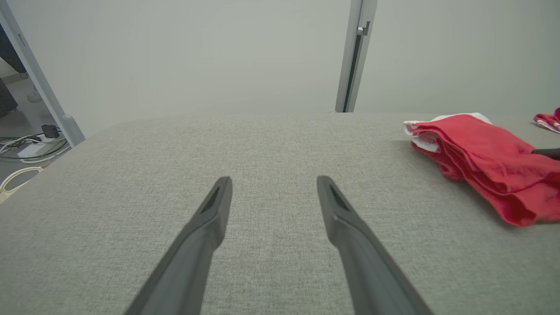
(1) Looking at this photo, what's the depth of the spot at pixel [232, 145]?
(A) 0.528 metres
(B) 0.304 metres
Solution: B
(2) Is the spot at pixel [402, 44] out past 0.3 metres from the camera?
(A) No
(B) Yes
Solution: B
(3) In this picture, how far from the camera is the spot at pixel [290, 286]?
(A) 0.075 metres
(B) 0.309 metres
(C) 0.037 metres
(D) 0.152 metres
Solution: D
(4) How far is it from the spot at pixel [232, 145] over to the spot at pixel [402, 44]?
(A) 0.614 metres
(B) 0.236 metres
(C) 0.381 metres
(D) 0.990 metres
Solution: A
(5) Tell me the distance from the viewpoint to the spot at pixel [68, 219].
(A) 0.205 metres
(B) 0.131 metres
(C) 0.083 metres
(D) 0.323 metres
Solution: A
(6) How far does the spot at pixel [242, 300] lie from the point of view of this shot?
(A) 0.097 metres
(B) 0.146 metres
Solution: B
